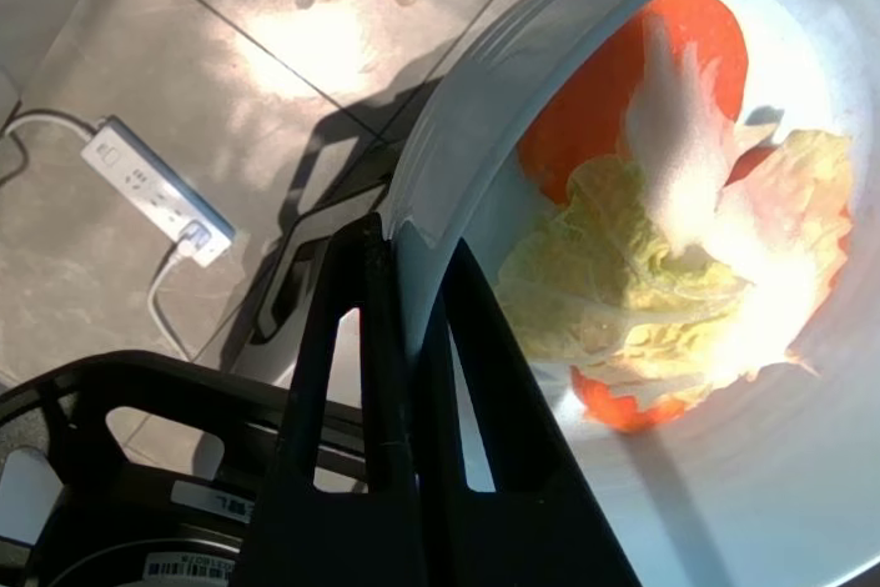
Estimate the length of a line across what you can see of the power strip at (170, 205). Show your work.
True size ~ 20.7 cm
Endpoints: (96, 135), (220, 252)
Size in the image = sqrt((220 - 96)**2 + (252 - 135)**2) = 170 px
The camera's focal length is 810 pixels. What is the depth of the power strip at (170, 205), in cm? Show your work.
Depth = focal length * true size / size in the image = 810 * 20.7 / 170 = 98.6 cm
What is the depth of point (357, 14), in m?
0.910
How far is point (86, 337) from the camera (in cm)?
111.9
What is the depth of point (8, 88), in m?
0.827
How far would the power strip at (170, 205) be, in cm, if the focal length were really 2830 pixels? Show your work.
Depth = focal length * true size / size in the image = 2830 * 20.7 / 170 = 344.6 cm
